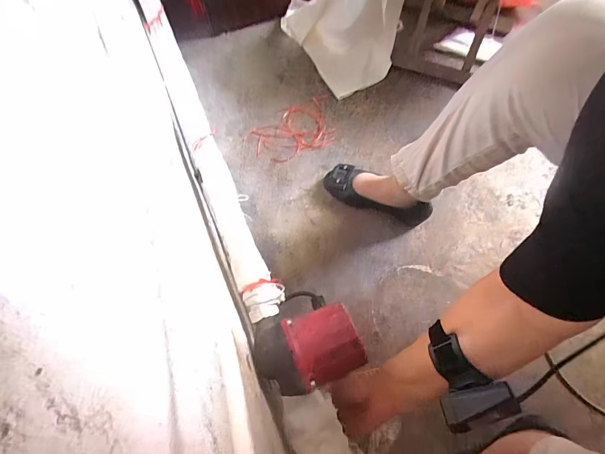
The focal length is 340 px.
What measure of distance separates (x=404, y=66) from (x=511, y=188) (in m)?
0.394

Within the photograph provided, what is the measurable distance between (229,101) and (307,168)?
279 mm

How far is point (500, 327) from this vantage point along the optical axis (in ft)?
1.106

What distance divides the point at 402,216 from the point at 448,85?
1.221 feet

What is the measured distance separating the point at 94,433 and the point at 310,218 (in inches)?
25.13

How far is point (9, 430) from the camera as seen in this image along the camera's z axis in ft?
0.233

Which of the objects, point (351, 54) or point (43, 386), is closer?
point (43, 386)

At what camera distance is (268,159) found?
30.95 inches

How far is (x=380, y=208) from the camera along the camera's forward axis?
711 mm

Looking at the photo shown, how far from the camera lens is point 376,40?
34.75 inches

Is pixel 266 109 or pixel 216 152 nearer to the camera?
pixel 216 152

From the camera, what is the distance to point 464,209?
0.725 meters

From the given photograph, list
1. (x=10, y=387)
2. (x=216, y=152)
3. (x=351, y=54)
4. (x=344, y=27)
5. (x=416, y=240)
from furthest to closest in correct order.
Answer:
(x=351, y=54)
(x=344, y=27)
(x=416, y=240)
(x=216, y=152)
(x=10, y=387)

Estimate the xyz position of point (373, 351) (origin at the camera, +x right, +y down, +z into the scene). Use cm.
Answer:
(12.6, 22.1, 61.1)

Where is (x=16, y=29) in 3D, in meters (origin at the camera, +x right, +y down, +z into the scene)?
(-0.636, -0.437, 0.762)

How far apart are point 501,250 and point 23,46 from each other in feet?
3.492

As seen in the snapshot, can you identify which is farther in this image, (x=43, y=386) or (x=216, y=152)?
(x=216, y=152)

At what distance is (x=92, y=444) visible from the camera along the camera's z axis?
92 millimetres

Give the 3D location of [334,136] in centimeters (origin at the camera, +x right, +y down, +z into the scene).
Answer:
(7.4, -21.0, 79.5)

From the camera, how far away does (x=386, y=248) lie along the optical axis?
2.281 ft

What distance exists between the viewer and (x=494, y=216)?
2.376 feet

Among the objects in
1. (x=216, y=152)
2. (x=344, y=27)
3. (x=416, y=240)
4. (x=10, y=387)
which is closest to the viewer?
(x=10, y=387)

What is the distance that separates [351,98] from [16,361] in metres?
0.852
